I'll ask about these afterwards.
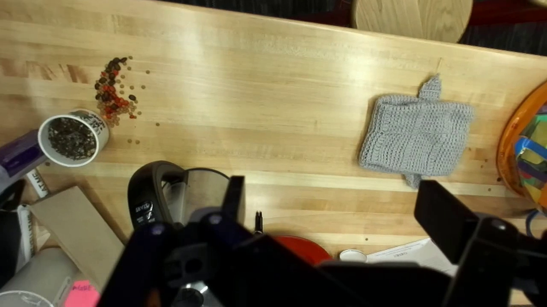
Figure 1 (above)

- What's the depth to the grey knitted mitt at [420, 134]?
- ~22.7in
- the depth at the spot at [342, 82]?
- ~21.3in
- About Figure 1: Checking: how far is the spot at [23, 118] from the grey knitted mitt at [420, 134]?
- ~26.4in
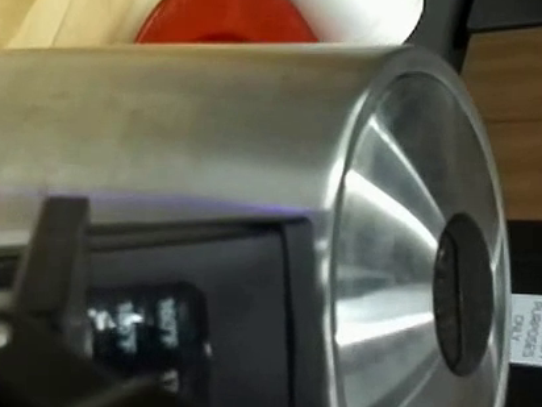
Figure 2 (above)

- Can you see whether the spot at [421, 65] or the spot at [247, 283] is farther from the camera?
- the spot at [421, 65]
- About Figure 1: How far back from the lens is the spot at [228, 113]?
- ~21.0in
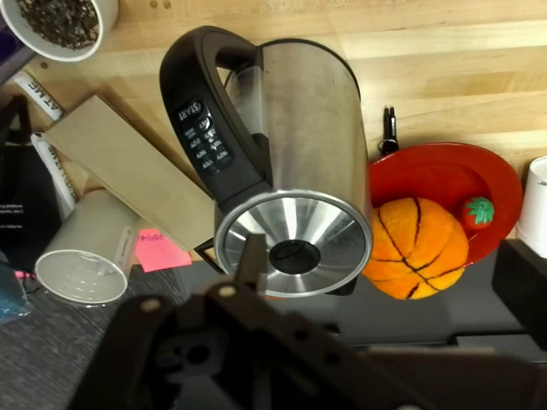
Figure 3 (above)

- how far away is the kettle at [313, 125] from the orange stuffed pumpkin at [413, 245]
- ~9.7in
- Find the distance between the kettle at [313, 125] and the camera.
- ~12.6in
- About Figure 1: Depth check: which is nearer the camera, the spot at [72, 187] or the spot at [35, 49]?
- the spot at [35, 49]
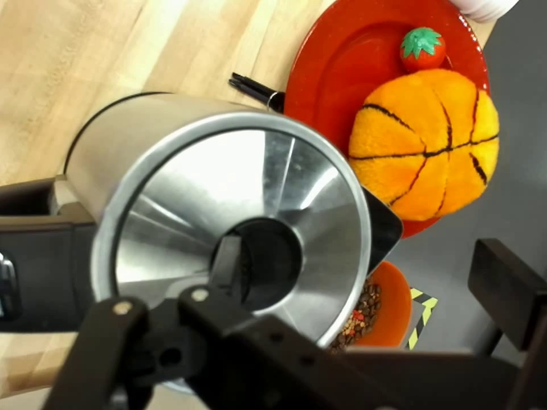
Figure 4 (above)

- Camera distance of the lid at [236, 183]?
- ~6.3in
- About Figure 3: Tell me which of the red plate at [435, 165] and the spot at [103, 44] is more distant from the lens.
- the red plate at [435, 165]
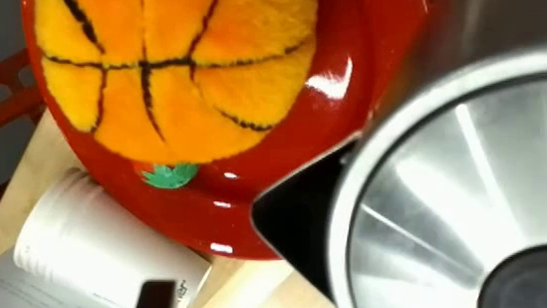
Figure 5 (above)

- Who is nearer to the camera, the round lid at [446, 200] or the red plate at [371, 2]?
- the round lid
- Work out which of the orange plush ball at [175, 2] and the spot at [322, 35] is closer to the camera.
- the orange plush ball at [175, 2]
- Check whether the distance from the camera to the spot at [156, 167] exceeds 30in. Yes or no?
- no
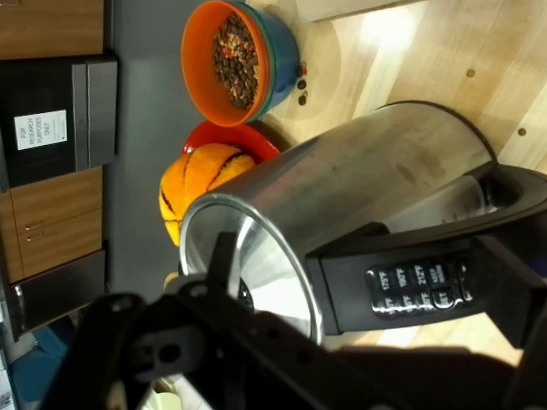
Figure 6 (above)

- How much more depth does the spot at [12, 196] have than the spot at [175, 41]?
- ~25.8in
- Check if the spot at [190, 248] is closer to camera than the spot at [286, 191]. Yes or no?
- no
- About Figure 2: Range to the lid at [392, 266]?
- ~8.3in
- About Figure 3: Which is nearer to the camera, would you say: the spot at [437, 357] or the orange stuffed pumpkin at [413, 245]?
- the spot at [437, 357]
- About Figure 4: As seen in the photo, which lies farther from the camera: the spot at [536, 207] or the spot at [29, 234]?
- the spot at [536, 207]
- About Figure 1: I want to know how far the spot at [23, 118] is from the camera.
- ~19.4in
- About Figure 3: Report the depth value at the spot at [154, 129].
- ~20.2in
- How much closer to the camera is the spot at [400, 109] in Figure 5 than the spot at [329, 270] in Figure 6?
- 1.1in
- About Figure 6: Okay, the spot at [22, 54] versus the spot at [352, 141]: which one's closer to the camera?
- the spot at [352, 141]
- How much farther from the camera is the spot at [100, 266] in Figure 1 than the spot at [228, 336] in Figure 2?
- 15.8in
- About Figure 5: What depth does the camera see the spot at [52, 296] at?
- ~19.6in
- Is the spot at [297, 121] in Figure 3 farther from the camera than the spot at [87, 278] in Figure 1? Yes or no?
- no
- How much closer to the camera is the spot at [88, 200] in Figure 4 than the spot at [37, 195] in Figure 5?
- 14.7in
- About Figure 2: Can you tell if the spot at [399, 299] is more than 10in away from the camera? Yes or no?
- no
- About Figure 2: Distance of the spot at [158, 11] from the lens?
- ~19.1in
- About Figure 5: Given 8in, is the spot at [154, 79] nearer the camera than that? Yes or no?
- no
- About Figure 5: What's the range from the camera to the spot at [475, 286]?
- ~6.9in
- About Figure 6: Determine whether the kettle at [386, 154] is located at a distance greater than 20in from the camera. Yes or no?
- no
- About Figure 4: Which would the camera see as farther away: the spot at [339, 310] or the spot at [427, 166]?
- the spot at [427, 166]
